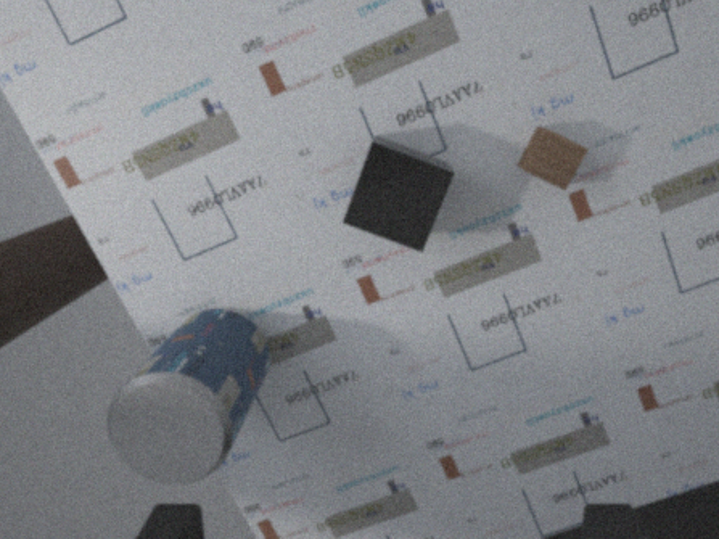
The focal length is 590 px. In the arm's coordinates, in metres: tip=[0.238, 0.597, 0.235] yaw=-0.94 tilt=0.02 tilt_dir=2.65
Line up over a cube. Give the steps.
Cube: pixel (399, 193)
Spot straight below the gripper: (399, 207)
Error right in the image ≈ 0.001 m
Error up in the image ≈ 0.008 m
Image right, in the arm's axes = (cos(yaw), sin(yaw)) = (cos(-0.94), sin(-0.94)) = (0.590, -0.808)
Image up, in the arm's axes = (-sin(yaw), cos(yaw)) = (0.808, 0.590)
Move = error right · image right + error up · image up = 0.001 · (0.590, -0.808) + 0.008 · (0.808, 0.590) = (0.007, 0.004) m
Goal = tip + move = (0.238, 0.597) + (0.007, 0.004) = (0.245, 0.601) m
Length of the move = √(0.007² + 0.004²) = 0.008 m
Lined up before moving (within 0.02 m)? 0.008 < 0.02, so yes
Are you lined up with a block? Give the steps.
Block: pixel (552, 158)
Spot straight below the gripper: (399, 207)
Error right in the image ≈ 0.097 m
Error up in the image ≈ 0.027 m
Image right, in the arm's axes = (cos(yaw), sin(yaw)) = (cos(-0.94), sin(-0.94)) = (0.590, -0.808)
Image up, in the arm's axes = (-sin(yaw), cos(yaw)) = (0.808, 0.590)
Move = error right · image right + error up · image up = 0.097 · (0.590, -0.808) + 0.027 · (0.808, 0.590) = (0.079, -0.062) m
Goal = tip + move = (0.238, 0.597) + (0.079, -0.062) = (0.317, 0.535) m
Length of the move = √(0.079² + (-0.062)²) = 0.100 m
Lined up (within 0.02 m)? 0.100 ≥ 0.02, so no
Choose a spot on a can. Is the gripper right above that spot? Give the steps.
Can: pixel (190, 398)
Spot straight below the gripper: (399, 207)
Error right in the image ≈ -0.118 m
Error up in the image ≈ -0.099 m
Image right, in the arm's axes = (cos(yaw), sin(yaw)) = (cos(-0.94), sin(-0.94)) = (0.590, -0.808)
Image up, in the arm's axes = (-sin(yaw), cos(yaw)) = (0.808, 0.590)
Move = error right · image right + error up · image up = -0.118 · (0.590, -0.808) + (-0.099) · (0.808, 0.590) = (-0.150, 0.037) m
Goal = tip + move = (0.238, 0.597) + (-0.150, 0.037) = (0.088, 0.634) m
Length of the move = √((-0.150)² + 0.037²) = 0.154 m
Lined up (within 0.02 m)? 0.154 ≥ 0.02, so no
